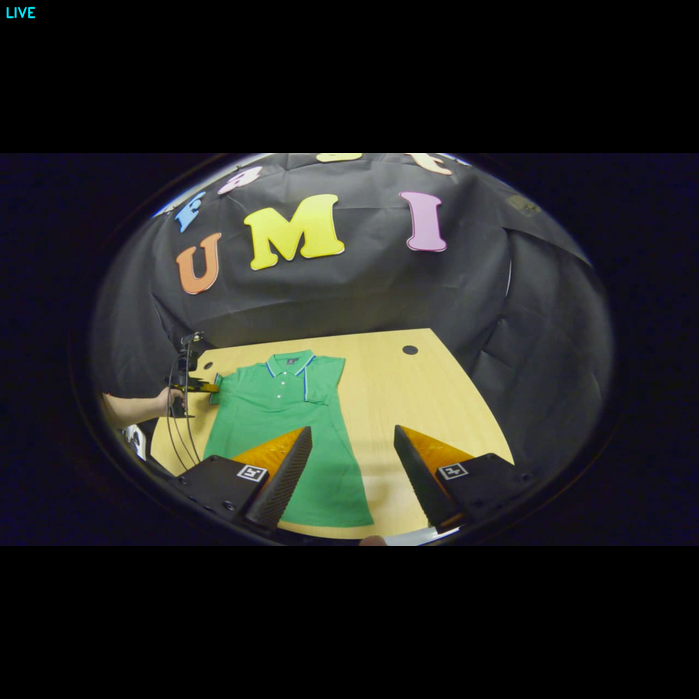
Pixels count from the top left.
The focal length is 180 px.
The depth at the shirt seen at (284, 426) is 14.4 inches.
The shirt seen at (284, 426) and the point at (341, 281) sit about 21.0 inches from each other.
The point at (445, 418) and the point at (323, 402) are 11.8 inches apart.
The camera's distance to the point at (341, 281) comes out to 21.9 inches.
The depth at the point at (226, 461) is 2.5 inches.
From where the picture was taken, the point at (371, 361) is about 21.6 inches away.
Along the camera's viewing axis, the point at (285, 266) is 20.1 inches out.
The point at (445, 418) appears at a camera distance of 13.2 inches.
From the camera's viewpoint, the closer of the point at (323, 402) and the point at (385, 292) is the point at (323, 402).
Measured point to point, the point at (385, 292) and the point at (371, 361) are 11.4 inches apart.
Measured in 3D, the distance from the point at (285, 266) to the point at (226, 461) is 25.0 inches.
